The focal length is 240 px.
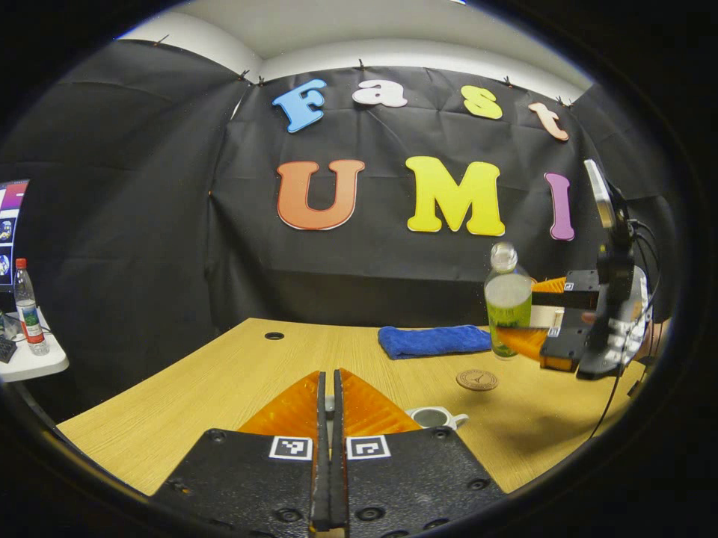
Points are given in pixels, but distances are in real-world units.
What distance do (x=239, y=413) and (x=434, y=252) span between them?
0.670 m

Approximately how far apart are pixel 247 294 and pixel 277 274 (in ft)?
0.518

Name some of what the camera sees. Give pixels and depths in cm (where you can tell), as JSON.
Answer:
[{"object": "white teapot", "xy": [437, 418], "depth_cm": 19.6}, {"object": "water bottle", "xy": [507, 302]}, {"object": "side table", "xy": [28, 360]}, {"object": "round coaster", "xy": [476, 379], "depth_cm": 36.5}, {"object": "wooden worktop", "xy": [208, 388], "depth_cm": 27.2}, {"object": "folded blue cloth", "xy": [431, 340], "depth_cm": 54.7}]

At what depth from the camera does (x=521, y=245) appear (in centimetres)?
66.5

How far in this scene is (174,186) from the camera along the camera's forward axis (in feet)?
1.915

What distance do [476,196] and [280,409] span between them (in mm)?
809

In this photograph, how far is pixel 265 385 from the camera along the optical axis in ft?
1.066

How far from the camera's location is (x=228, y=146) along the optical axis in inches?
30.17

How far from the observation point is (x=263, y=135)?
2.601 ft

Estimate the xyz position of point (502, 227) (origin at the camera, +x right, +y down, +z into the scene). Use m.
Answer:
(0.484, -0.154, 0.674)

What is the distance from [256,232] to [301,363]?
0.541 meters

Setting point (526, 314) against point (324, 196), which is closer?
point (526, 314)

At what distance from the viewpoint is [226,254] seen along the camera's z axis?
77.0 cm

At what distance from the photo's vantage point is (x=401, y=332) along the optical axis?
60.1 centimetres

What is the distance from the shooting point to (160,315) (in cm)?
55.3

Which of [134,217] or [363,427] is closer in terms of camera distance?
[363,427]

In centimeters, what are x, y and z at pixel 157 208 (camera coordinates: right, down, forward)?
(-63.8, -23.1, 53.3)

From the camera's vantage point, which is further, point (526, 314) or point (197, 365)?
point (197, 365)
